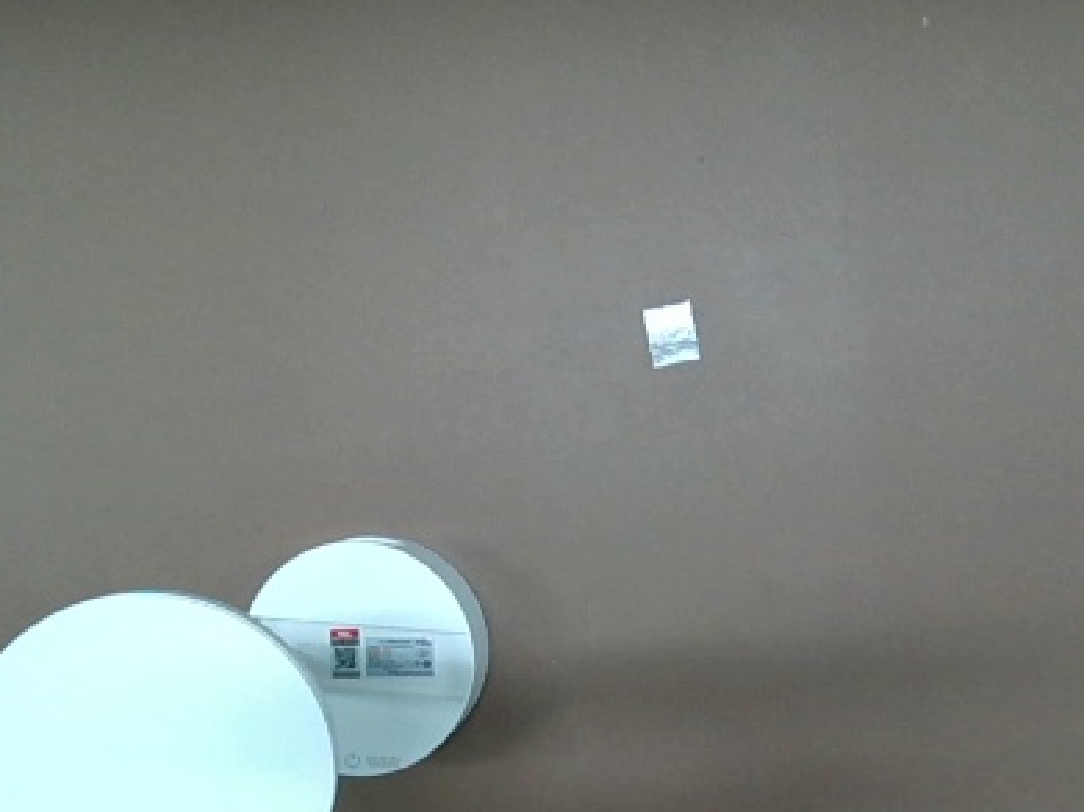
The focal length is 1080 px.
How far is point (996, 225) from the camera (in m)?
0.52
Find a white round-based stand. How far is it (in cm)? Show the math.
Location: (383, 622)
Endpoints: (330, 544), (440, 743)
Size in pixels = √((440 − 330)² + (743 − 544)²) = 227 px
True size ≈ 11.2 cm
Distance from the camera = focal length × true size / size in pixels = 1080 × 11.2 / 227 = 53.3 cm
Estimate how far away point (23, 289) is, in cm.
55.5
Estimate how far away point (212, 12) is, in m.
0.54
